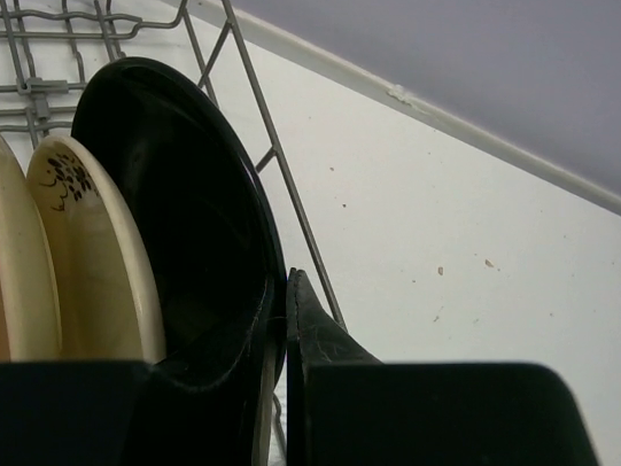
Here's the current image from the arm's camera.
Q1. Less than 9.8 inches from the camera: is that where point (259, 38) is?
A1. No

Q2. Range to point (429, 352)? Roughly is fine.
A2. About 14 inches

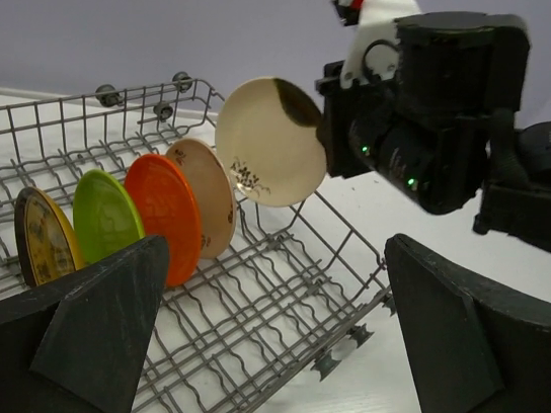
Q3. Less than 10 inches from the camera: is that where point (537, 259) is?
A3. No

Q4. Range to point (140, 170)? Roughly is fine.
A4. About 18 inches

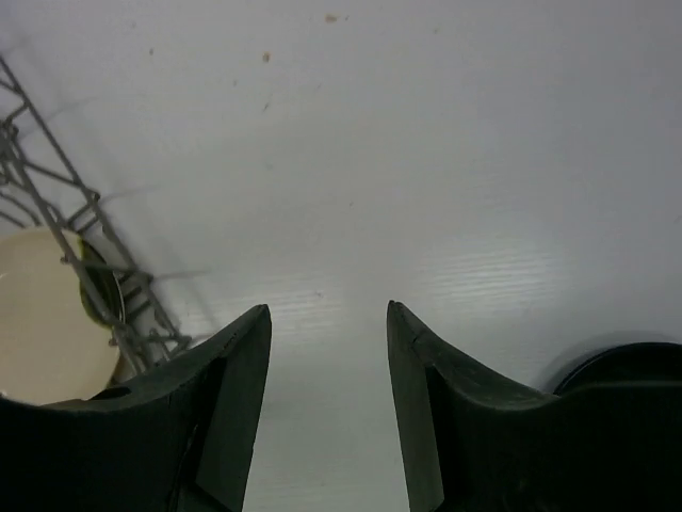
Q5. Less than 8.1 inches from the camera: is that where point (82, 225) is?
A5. No

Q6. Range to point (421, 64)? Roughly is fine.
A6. About 12 inches

